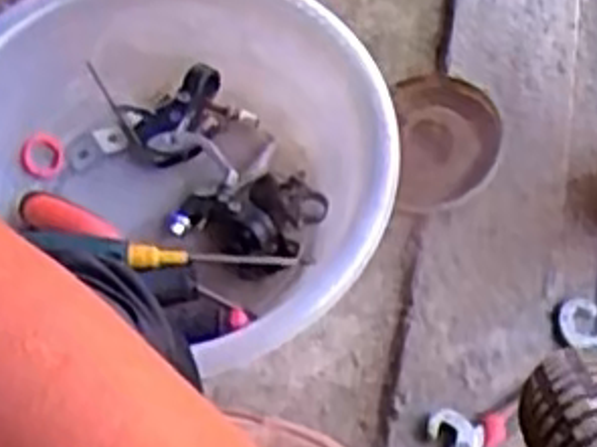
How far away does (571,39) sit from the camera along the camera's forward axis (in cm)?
106.4

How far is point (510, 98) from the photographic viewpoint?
103.0cm

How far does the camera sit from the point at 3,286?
0.971 ft

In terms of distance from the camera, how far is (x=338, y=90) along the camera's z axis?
963 millimetres

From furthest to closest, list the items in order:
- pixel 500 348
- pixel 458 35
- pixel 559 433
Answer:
pixel 458 35 > pixel 500 348 > pixel 559 433

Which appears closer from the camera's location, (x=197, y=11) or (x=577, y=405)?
(x=577, y=405)

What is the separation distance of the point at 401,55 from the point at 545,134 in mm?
163

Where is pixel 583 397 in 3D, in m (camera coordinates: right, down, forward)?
(0.120, 0.073, 0.470)

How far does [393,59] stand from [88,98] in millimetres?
286

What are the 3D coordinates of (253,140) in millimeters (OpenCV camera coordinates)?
(-39, -74, 1018)

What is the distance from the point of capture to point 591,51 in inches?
41.72

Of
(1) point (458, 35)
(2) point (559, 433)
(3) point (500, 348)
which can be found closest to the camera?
(2) point (559, 433)

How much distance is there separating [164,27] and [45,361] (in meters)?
0.751

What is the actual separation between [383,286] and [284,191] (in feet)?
0.397

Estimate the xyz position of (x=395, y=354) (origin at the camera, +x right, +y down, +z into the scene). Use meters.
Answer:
(0.079, 0.106, 0.913)

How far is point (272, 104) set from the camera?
100.6 centimetres

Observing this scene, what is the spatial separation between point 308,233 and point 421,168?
11.8 cm

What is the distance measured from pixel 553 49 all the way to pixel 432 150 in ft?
0.575

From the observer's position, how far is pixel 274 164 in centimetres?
100.0

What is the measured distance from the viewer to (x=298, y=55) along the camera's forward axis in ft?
3.216

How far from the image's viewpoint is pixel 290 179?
0.982 metres
